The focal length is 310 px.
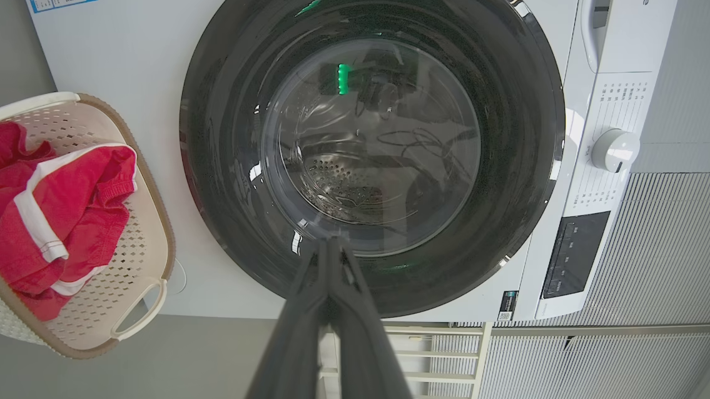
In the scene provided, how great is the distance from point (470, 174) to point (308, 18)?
296 millimetres

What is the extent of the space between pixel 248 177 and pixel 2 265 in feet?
0.92

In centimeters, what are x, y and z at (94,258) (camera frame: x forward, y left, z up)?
(36.0, 33.3, -7.5)

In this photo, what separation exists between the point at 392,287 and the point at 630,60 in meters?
0.44

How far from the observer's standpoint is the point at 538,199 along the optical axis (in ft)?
1.33

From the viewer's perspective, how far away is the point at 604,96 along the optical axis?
41.7 centimetres

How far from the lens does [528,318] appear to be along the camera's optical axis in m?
0.55

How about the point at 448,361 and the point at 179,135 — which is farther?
the point at 448,361

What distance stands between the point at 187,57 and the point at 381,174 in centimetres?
32.2

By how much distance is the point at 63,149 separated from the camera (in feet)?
1.21

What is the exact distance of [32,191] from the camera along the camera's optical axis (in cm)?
29.0

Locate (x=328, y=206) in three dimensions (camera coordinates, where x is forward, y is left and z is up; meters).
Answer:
(0.497, 0.044, -0.012)

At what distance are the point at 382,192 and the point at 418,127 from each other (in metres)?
0.11

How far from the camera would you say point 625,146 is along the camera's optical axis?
1.412ft

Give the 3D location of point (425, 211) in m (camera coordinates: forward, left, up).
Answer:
(0.471, -0.107, -0.018)

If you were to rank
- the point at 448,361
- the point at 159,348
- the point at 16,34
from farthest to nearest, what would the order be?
the point at 448,361 → the point at 159,348 → the point at 16,34

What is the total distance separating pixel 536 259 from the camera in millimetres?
508

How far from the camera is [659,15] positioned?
38.1 cm

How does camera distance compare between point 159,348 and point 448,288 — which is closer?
point 448,288

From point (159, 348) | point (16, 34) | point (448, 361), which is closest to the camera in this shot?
point (16, 34)

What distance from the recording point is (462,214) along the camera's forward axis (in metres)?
0.45

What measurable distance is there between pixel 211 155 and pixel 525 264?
0.52m
